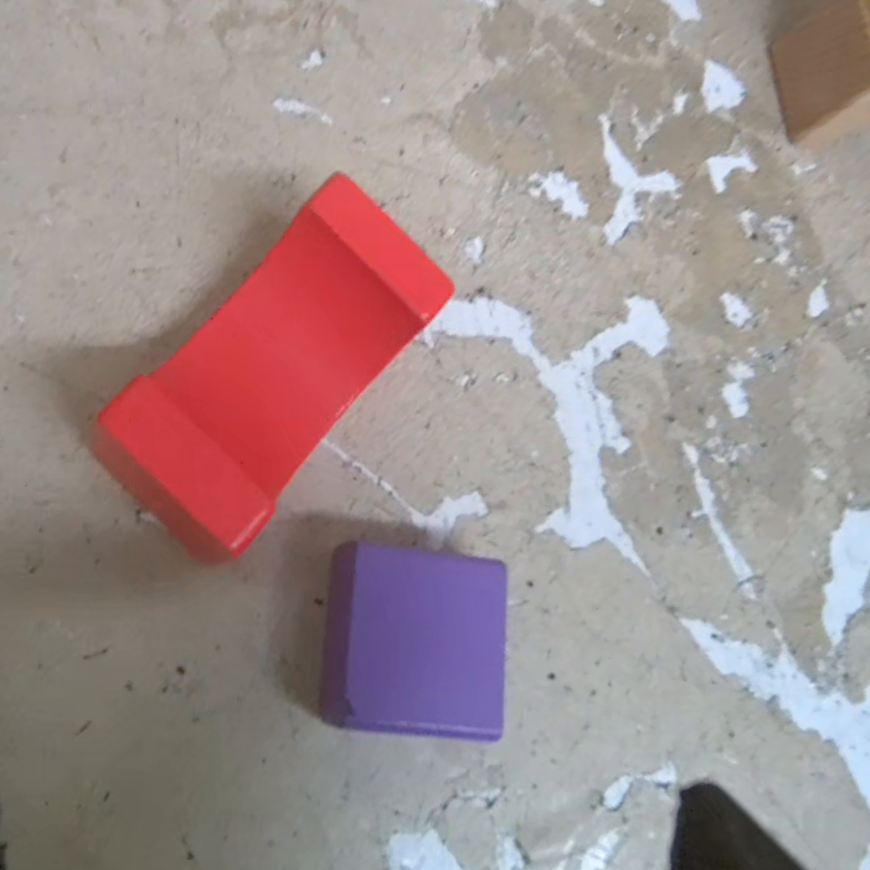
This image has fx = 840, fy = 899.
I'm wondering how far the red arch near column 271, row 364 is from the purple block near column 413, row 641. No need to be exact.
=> Around 5 cm.
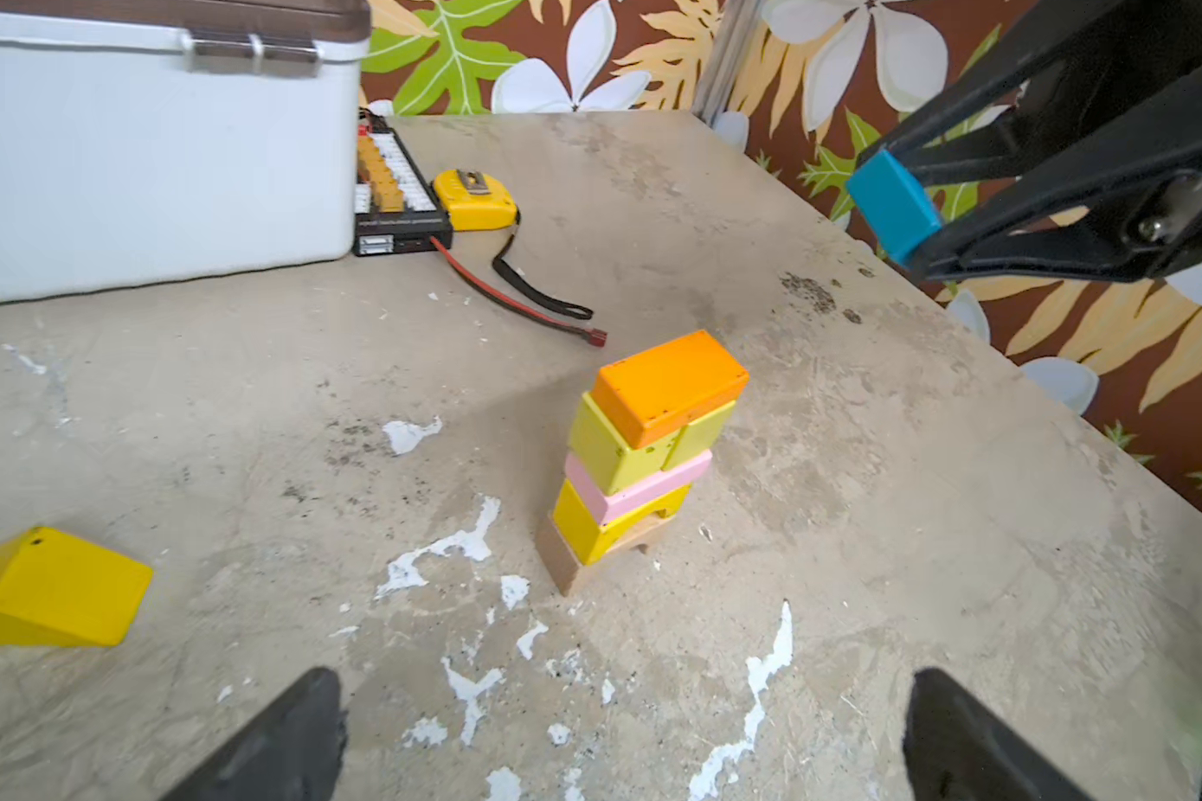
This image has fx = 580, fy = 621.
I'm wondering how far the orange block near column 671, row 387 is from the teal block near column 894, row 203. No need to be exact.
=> Around 9 cm.
